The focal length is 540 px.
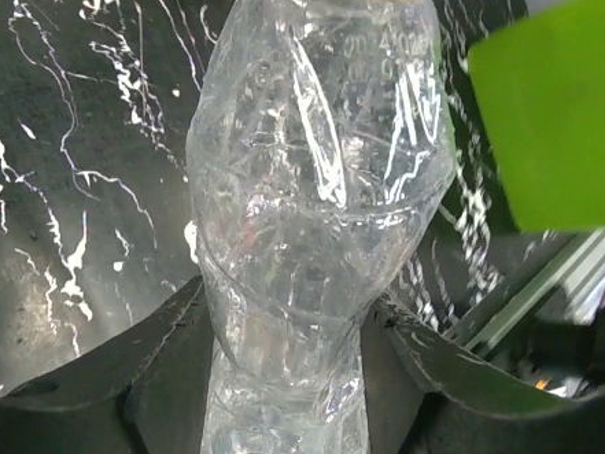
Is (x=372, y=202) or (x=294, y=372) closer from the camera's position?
(x=372, y=202)

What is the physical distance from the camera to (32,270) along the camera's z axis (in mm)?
301

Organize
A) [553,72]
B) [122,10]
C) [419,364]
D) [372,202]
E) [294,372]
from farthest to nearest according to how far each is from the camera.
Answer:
1. [553,72]
2. [122,10]
3. [294,372]
4. [372,202]
5. [419,364]

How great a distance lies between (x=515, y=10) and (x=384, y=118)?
674mm

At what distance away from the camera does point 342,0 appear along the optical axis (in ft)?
0.332

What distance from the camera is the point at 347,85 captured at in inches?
4.06

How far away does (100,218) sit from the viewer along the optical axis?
32.9cm

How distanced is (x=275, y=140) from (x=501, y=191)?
560 mm

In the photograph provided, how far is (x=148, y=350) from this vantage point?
0.302 ft

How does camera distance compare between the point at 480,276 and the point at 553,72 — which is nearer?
the point at 553,72

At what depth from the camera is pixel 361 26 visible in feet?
0.333

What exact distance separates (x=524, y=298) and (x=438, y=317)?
0.158 m

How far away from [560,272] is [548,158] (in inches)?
7.23

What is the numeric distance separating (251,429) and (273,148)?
87 millimetres

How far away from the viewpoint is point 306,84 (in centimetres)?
10.3

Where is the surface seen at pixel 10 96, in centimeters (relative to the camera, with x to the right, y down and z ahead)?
(-16.9, -7.5, 30.2)

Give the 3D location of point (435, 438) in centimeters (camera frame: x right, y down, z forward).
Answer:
(1.7, 2.8, 7.1)

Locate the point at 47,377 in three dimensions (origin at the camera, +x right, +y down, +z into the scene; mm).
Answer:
(-38, 23, 79)

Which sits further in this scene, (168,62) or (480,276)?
(480,276)

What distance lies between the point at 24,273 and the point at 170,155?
11.9 cm

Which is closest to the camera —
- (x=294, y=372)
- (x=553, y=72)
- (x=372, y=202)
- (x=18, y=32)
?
(x=372, y=202)

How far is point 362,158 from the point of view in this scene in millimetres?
107

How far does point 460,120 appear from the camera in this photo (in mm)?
576
